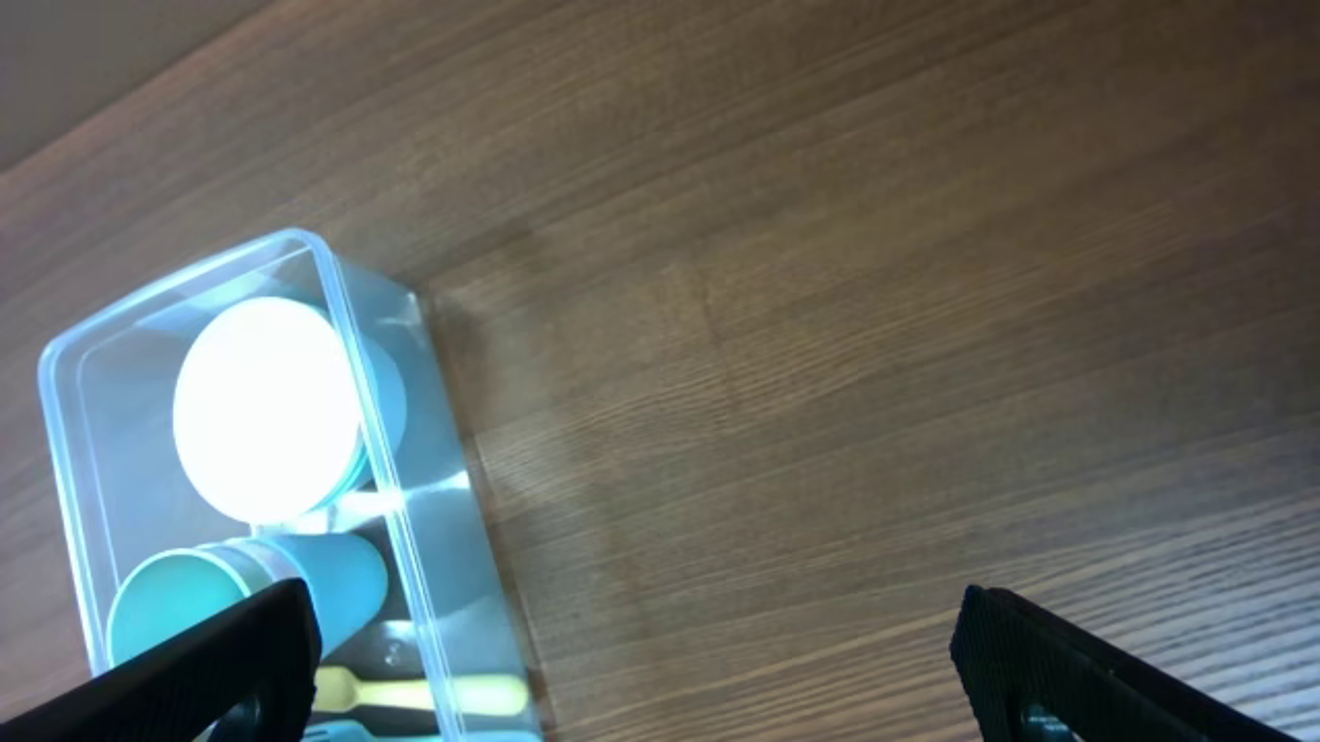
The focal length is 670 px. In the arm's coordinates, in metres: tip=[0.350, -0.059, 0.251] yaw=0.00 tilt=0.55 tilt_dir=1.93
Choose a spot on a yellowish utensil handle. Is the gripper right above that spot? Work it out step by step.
Yellowish utensil handle: at (487, 693)
Spot straight below the gripper: (761, 479)
Error right in the image ≈ -0.134 m
Error up in the image ≈ -0.108 m
Image right, in the arm's axes = (cos(yaw), sin(yaw)) = (cos(0.00), sin(0.00)) = (1.000, 0.000)
Image up, in the arm's axes = (-sin(yaw), cos(yaw)) = (0.000, 1.000)
Move = error right × image right + error up × image up = -0.134 × (1.000, 0.000) + (-0.108) × (0.000, 1.000) = (-0.134, -0.108) m
New position = tip + move = (0.350, -0.059) + (-0.134, -0.108) = (0.216, -0.167) m
Length of the move = √((-0.134)² + (-0.108)²) = 0.172 m
Lined up (within 0.02 m)? 0.172 ≥ 0.02, so no
